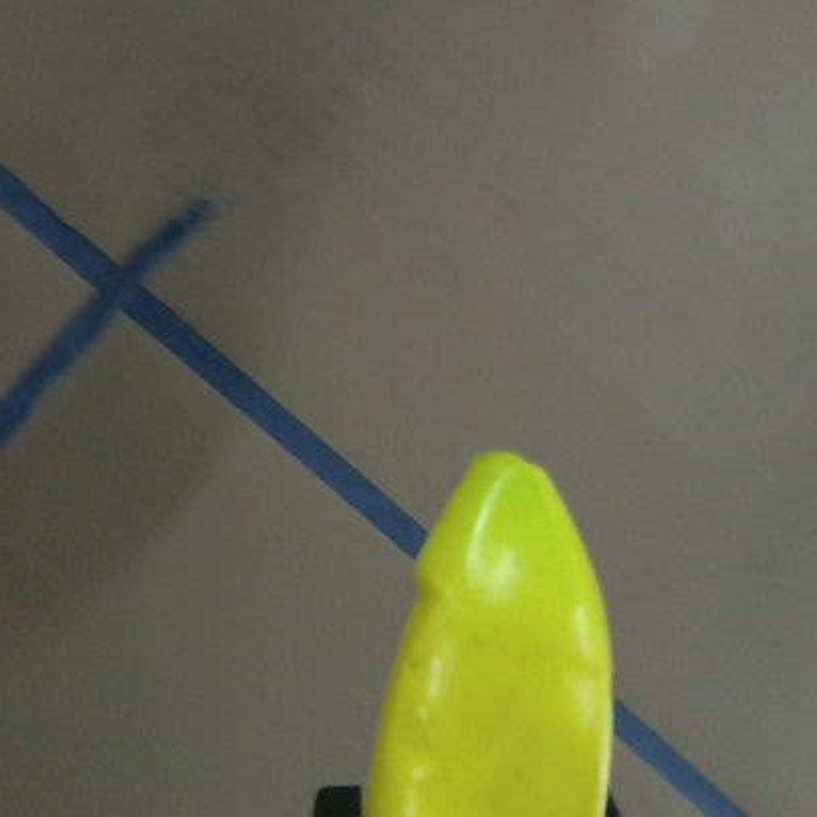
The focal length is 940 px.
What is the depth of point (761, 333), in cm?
35.9
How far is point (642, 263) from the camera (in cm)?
34.5
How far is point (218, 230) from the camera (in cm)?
30.0
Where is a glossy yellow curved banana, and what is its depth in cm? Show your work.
Pixel: (499, 707)
Edges: (406, 634), (609, 641)
Size in the image = sqrt((609 - 406)**2 + (641 - 634)**2) = 203 px
Actual size ~ 2.9 cm
Distance = focal length * actual size / size in the image = 940 * 2.9 / 203 = 13.4 cm
